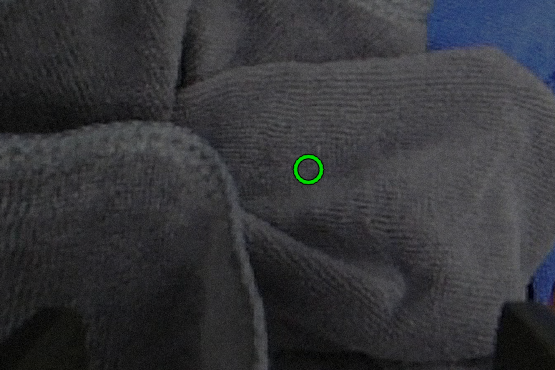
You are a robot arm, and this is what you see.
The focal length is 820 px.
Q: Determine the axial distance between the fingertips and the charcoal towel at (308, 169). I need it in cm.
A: Only counting the approach direction, the charcoal towel at (308, 169) is forward of the fingertip plane by 7.7cm.
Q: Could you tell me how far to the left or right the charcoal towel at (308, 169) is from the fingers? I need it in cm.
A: Taken left-right from the claw, the charcoal towel at (308, 169) is located 0.6cm to the right.
